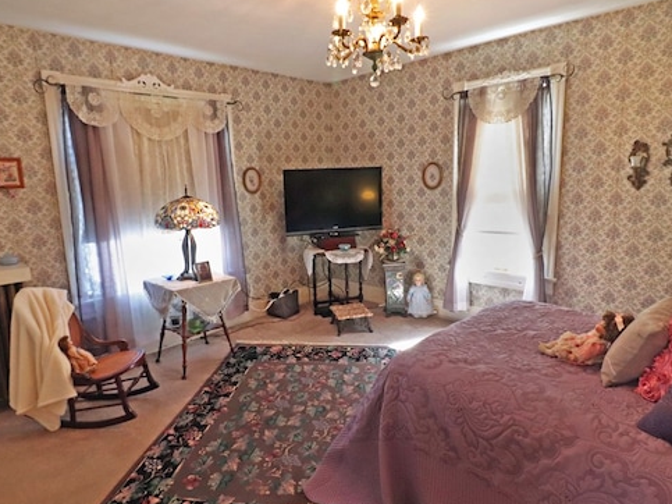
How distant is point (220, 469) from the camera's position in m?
2.17

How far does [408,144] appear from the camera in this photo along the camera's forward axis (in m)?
4.51

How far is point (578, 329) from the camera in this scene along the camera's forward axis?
7.11ft

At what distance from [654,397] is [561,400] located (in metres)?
0.34

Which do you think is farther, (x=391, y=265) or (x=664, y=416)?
(x=391, y=265)

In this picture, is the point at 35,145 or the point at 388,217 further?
the point at 388,217

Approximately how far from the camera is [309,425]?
8.46 ft

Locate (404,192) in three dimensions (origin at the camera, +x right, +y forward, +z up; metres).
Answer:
(0.74, 4.62, 0.65)

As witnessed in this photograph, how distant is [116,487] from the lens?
2043 millimetres

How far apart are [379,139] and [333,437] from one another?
3327 millimetres

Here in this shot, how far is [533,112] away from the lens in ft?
11.8

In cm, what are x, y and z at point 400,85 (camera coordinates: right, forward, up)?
(67, 446, 176)

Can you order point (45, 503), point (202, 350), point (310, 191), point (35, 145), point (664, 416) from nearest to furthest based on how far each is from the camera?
point (664, 416) < point (45, 503) < point (35, 145) < point (202, 350) < point (310, 191)

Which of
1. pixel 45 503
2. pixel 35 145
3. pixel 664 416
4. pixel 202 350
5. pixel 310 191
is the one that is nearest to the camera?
pixel 664 416

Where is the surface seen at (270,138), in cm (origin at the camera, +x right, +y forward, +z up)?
(-73, 458, 125)

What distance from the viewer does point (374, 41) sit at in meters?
1.99

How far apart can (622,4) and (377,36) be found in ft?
7.48

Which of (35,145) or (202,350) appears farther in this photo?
(202,350)

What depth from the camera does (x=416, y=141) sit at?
14.6 feet

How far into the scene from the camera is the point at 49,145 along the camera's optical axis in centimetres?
308

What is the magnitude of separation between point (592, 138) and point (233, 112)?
322cm

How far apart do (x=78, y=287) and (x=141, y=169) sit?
1.13 metres

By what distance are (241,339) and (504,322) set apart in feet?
8.35
